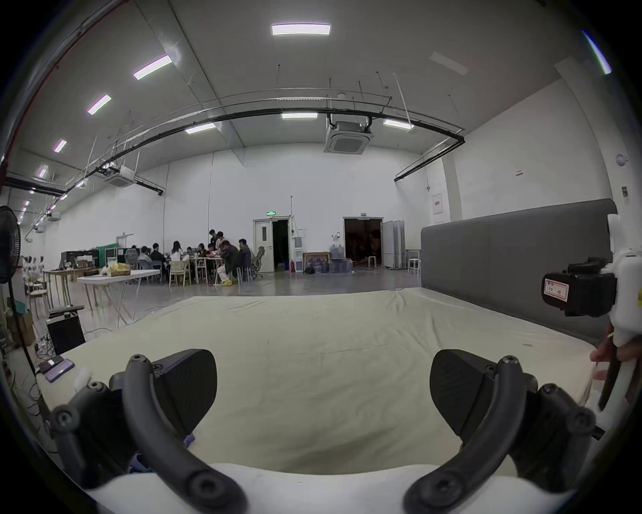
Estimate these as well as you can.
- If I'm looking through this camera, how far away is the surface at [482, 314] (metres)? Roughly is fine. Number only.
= 0.73
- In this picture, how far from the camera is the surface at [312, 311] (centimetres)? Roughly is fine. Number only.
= 107
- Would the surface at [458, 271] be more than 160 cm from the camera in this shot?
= no
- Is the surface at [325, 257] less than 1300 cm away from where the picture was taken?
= yes
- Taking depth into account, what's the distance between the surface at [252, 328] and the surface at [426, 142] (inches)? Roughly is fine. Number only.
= 360
